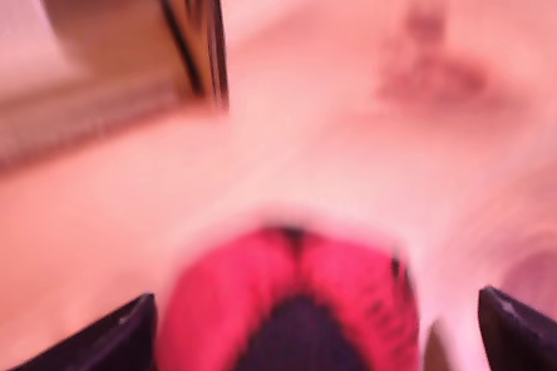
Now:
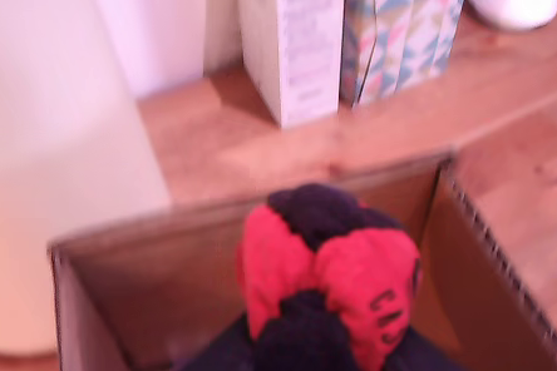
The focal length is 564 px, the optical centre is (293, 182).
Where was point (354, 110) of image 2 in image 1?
out of view
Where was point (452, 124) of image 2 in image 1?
out of view
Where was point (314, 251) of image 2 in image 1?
moved
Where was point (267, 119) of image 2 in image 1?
out of view
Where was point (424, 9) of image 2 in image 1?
out of view
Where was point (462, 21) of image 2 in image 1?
out of view
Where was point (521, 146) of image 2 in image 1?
out of view
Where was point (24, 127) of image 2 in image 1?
out of view
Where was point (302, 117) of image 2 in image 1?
out of view
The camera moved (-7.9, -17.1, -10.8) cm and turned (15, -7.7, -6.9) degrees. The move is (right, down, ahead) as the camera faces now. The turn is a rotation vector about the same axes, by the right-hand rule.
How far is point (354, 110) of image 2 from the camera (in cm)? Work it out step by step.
Same point in image 1: out of view, so can't triangulate
Estimated depth ≈ 47.2 cm
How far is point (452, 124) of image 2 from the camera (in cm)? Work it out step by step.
Same point in image 1: out of view, so can't triangulate
Estimated depth ≈ 45.9 cm
